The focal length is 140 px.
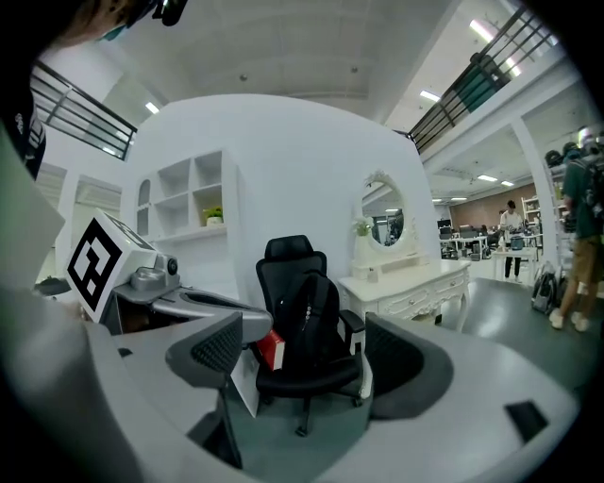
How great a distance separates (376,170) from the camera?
109.1 cm

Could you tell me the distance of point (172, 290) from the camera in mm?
115

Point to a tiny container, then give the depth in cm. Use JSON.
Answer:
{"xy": [373, 274], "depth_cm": 82.3}

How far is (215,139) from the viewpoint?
44.00 inches

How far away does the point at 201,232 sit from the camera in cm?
89.7

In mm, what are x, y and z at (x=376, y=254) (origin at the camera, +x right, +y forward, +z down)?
(588, 1051, 89)

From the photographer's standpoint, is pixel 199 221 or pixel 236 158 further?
pixel 236 158

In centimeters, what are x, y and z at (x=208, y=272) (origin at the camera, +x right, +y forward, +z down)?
(-78.3, 105.6, 24.4)

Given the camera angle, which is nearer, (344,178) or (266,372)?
(266,372)

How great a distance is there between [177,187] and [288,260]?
1240 mm

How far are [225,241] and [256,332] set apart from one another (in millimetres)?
1119

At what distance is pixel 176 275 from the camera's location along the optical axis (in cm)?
12.9

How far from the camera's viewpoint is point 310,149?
1.141m

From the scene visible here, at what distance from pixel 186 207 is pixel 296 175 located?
1.011m

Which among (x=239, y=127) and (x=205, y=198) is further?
(x=239, y=127)

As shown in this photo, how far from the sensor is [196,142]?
3.610ft

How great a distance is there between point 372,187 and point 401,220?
1.358ft

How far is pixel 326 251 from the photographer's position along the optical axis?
44.35 inches
